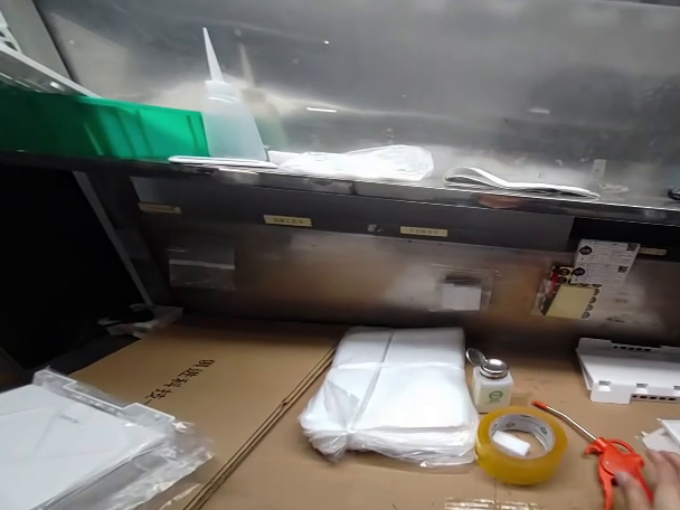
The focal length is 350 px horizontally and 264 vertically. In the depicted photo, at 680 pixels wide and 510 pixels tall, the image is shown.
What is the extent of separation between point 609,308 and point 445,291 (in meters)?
0.31

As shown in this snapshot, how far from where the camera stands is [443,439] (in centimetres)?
38.7

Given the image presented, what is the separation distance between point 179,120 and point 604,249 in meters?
0.63

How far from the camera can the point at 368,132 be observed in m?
0.56

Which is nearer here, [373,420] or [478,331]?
[373,420]

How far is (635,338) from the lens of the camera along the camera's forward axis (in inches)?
20.09

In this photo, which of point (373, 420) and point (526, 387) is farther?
point (526, 387)

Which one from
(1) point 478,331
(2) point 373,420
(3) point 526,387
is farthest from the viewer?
(1) point 478,331

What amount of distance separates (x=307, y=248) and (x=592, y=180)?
75.3cm

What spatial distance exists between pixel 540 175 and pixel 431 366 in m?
0.43

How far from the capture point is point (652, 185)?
0.43m

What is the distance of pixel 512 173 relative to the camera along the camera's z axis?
504 millimetres

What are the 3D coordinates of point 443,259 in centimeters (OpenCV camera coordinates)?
(25.8, 0.8, 92.0)

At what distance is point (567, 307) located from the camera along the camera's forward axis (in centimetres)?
54.1

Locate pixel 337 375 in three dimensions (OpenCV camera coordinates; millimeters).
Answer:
(-10, 234, 535)

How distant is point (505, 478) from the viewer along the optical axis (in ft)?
1.09

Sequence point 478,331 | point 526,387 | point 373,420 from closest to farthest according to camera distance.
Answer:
1. point 373,420
2. point 526,387
3. point 478,331

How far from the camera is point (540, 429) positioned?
1.202 feet

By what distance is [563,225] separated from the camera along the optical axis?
581 mm

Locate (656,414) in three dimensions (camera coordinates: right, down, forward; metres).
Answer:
(0.464, 0.320, 0.371)

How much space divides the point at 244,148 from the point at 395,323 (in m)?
0.45

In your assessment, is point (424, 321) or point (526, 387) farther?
point (424, 321)

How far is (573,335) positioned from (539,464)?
0.36 meters
